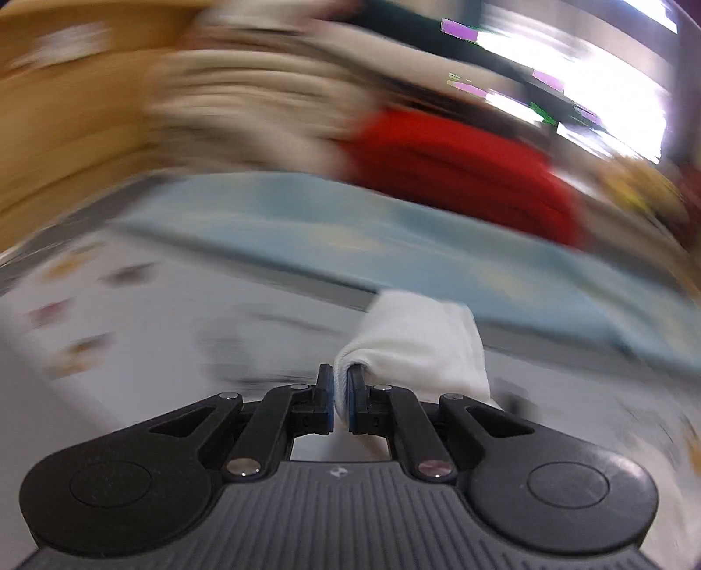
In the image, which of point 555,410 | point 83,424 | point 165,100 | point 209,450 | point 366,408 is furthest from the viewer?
point 165,100

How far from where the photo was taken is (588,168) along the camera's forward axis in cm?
107.7

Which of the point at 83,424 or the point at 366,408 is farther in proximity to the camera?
the point at 83,424

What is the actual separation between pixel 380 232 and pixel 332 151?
0.228m

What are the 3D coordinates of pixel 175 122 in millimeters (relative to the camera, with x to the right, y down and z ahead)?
(-450, -460, 709)

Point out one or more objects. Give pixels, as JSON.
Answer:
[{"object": "white cloth", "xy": [421, 342]}, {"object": "wooden headboard", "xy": [53, 132]}]

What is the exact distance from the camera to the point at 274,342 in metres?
0.413

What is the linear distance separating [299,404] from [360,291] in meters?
0.420

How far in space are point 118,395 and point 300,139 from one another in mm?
599

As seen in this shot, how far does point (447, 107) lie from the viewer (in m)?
0.616

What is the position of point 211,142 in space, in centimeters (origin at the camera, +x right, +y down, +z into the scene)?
(-32.8, -37.8, 71.2)

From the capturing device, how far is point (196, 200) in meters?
0.669

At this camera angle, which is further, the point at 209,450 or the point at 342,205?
the point at 342,205

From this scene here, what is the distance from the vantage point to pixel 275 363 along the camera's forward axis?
385 mm

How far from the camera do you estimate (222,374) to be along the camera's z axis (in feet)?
1.179

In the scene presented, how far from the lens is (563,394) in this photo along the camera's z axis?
379 millimetres

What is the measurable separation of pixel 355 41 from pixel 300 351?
70.6 centimetres

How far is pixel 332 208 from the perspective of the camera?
2.068ft
